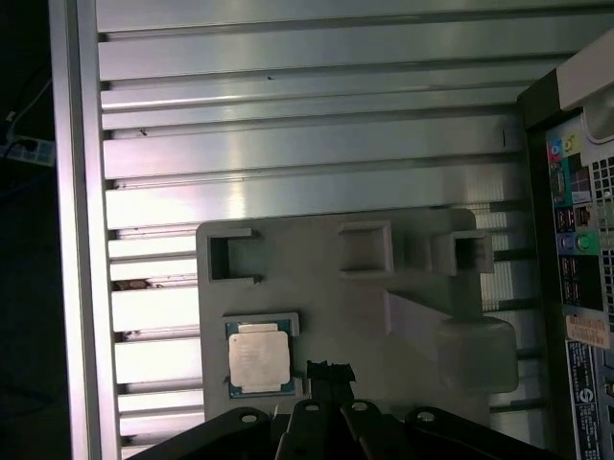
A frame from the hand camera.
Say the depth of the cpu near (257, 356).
About 27.3 centimetres.
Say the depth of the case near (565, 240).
About 27.7 centimetres.
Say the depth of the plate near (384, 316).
About 29.1 centimetres.
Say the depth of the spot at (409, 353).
About 29.1 centimetres.
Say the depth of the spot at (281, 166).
About 29.9 centimetres.
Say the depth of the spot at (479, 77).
About 30.6 centimetres.
